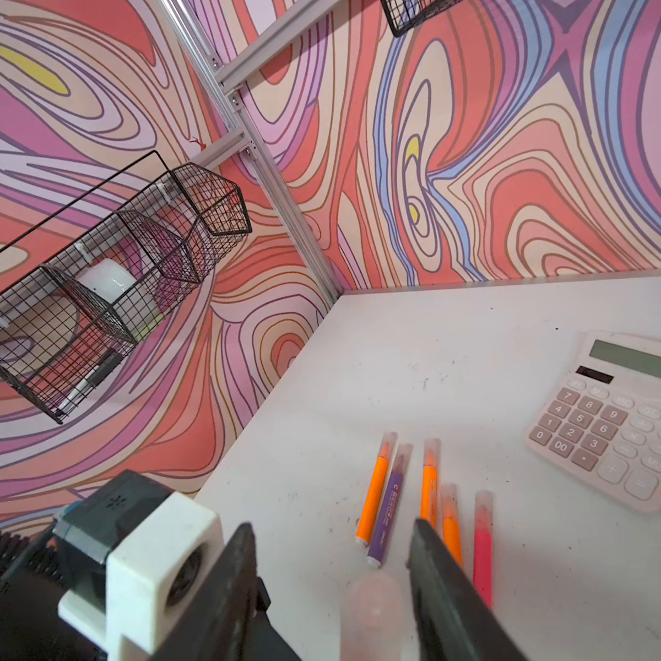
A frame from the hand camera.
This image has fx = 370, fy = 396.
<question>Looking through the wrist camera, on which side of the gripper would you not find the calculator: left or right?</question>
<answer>left</answer>
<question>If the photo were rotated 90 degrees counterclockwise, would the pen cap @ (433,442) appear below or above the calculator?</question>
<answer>below</answer>
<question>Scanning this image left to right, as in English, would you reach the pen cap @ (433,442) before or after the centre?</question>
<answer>after</answer>
